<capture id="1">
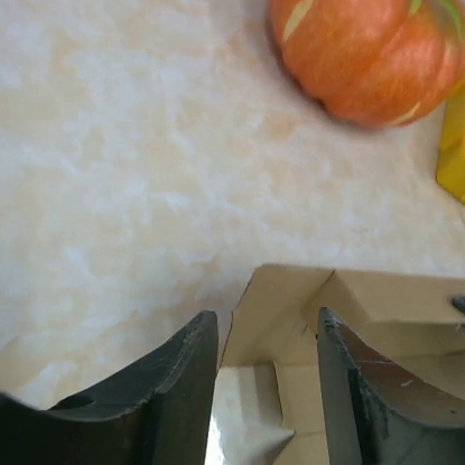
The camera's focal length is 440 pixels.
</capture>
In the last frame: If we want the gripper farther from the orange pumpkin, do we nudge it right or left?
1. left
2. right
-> 1. left
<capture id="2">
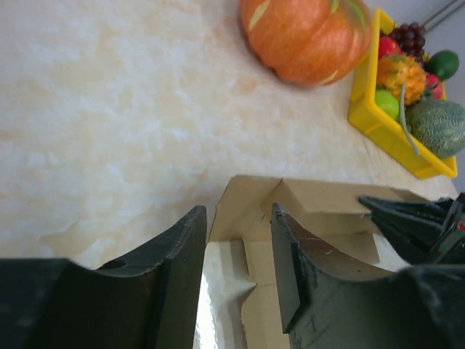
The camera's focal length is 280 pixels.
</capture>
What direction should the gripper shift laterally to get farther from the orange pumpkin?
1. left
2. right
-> 1. left
